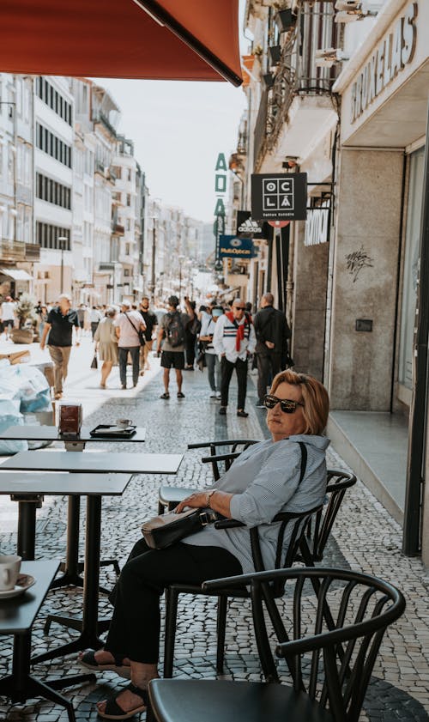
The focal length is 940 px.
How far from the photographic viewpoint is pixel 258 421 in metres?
13.0

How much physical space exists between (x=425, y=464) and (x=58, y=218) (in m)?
60.3

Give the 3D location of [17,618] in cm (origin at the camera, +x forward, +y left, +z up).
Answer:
(308, 64, -84)

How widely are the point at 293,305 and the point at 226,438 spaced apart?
632 cm

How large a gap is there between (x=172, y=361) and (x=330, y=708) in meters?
12.8

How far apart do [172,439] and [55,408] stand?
159cm

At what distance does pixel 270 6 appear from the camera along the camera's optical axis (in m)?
22.5

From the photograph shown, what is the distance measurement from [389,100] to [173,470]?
540 centimetres

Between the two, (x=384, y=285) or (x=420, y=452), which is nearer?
(x=420, y=452)

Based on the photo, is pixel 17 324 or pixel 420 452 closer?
pixel 420 452

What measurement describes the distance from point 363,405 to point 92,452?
7.05 meters

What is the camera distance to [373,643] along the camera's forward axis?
2.69 metres

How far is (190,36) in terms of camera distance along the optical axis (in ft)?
11.0

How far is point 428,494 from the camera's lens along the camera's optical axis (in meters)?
6.06

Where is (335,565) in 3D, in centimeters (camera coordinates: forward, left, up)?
(601, -77, -130)

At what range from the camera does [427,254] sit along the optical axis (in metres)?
6.11

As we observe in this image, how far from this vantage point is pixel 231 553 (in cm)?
400

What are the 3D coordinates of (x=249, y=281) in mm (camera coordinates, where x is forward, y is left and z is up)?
(42219, -1555, 3571)

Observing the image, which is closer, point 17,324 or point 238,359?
point 238,359

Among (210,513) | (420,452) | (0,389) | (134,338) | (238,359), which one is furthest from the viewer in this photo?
(134,338)

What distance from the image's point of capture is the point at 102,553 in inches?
240

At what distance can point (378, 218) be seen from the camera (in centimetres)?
1152

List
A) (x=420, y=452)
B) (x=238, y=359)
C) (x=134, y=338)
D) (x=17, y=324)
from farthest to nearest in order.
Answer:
(x=17, y=324)
(x=134, y=338)
(x=238, y=359)
(x=420, y=452)
